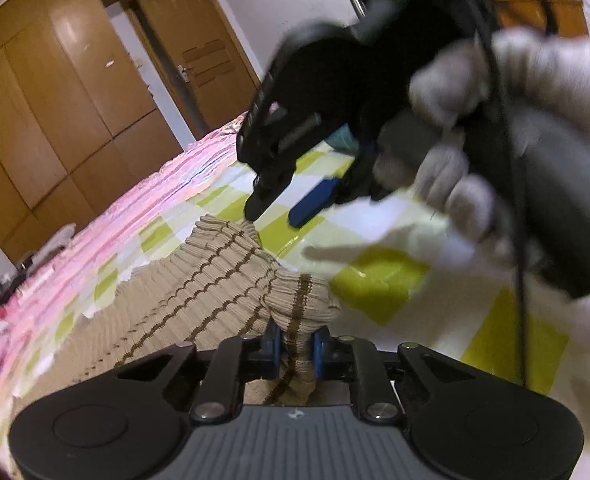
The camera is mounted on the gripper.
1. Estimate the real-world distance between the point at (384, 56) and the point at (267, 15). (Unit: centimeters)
I get 292.0cm.
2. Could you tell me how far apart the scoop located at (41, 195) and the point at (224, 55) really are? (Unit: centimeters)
I don't see the scoop anywhere in the frame.
